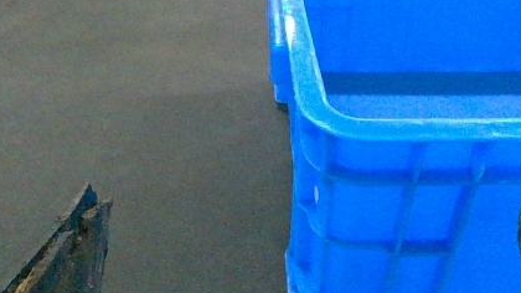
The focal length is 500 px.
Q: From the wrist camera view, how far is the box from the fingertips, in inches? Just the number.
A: 7.2
